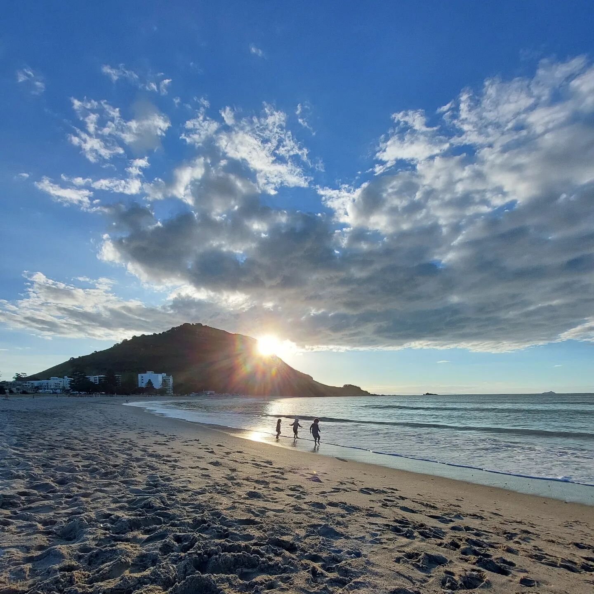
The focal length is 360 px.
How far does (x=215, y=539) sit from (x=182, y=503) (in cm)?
191

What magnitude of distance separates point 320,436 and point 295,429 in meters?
3.89

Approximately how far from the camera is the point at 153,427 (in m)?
22.9

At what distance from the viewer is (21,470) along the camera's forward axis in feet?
26.8

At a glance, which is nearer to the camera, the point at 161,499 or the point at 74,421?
the point at 161,499

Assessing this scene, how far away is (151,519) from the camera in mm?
5465

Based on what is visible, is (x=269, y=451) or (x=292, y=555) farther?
(x=269, y=451)

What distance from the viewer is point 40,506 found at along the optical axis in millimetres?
5984

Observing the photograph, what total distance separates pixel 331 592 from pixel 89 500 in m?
4.77

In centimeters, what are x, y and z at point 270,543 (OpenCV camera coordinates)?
(-36, 341, 499)

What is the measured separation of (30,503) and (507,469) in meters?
16.0

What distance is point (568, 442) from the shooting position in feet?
75.4

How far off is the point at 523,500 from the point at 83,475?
11.4 metres

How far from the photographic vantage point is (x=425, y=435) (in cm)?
2652

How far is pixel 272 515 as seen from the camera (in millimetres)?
6277

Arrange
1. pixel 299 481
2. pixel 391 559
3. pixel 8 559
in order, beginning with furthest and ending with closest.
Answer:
pixel 299 481 > pixel 391 559 > pixel 8 559

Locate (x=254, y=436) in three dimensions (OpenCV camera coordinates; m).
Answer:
(-2.70, 8.93, 23.09)

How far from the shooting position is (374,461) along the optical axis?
1544cm

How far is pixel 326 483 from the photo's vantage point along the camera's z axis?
9.89 metres

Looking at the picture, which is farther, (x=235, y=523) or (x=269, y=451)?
(x=269, y=451)

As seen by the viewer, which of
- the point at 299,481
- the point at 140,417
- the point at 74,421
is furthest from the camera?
the point at 140,417

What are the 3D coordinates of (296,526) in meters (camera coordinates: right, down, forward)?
(0.00, 3.70, 5.82)

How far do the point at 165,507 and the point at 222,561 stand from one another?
2350 mm
